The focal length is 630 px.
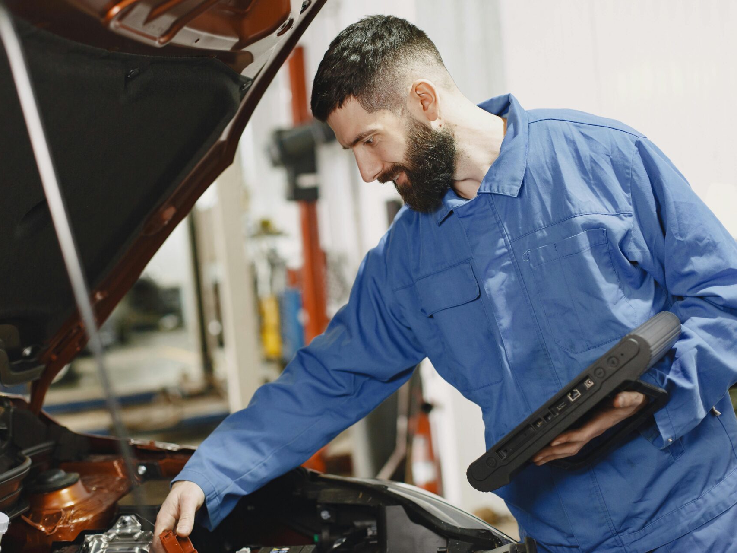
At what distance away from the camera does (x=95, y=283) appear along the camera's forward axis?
1306 mm

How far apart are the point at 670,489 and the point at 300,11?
3.26ft

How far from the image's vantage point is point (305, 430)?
1281 millimetres

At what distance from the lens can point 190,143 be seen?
1155 millimetres

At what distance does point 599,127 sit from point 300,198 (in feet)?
8.64

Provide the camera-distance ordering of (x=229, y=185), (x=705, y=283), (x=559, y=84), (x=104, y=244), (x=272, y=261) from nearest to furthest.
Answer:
(x=705, y=283) → (x=104, y=244) → (x=559, y=84) → (x=229, y=185) → (x=272, y=261)

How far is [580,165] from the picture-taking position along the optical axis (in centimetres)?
115

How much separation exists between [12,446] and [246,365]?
2176mm

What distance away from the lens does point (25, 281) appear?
1.15 meters

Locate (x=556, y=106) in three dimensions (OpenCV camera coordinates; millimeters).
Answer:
(588, -531, 1974)

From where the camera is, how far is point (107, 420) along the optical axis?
18.8 ft

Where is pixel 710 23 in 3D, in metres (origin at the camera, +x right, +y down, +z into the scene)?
(0.85, -0.63, 1.56)

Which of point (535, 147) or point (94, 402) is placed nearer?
point (535, 147)

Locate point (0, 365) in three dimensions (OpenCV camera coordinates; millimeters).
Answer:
(-691, 167, 1191)

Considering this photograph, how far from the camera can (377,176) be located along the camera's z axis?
4.22 feet

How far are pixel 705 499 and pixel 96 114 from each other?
1.15 meters

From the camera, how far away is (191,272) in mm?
7344

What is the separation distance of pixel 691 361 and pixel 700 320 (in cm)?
7

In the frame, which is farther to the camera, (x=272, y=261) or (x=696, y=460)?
(x=272, y=261)

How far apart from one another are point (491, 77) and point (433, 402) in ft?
4.81

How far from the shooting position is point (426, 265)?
4.20ft

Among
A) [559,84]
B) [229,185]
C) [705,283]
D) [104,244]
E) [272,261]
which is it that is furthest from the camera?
[272,261]

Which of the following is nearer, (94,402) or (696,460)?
(696,460)
